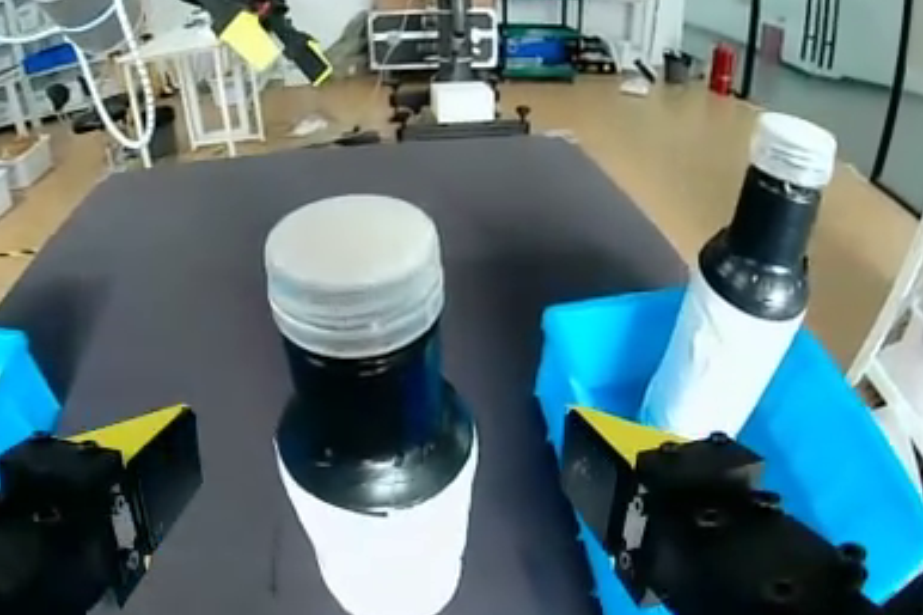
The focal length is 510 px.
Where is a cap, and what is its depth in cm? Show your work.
Location: (352, 264)
Endpoints: (267, 285), (441, 269)
Size in pixels = √((441 - 267)² + (285 - 269)²) = 175 px
Physical size ≈ 3.7 cm
Distance = focal length × physical size / size in pixels = 510 × 3.7 / 175 = 10.8 cm
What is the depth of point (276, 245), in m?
0.110
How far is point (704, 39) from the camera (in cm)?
386.8
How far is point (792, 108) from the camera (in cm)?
295.6
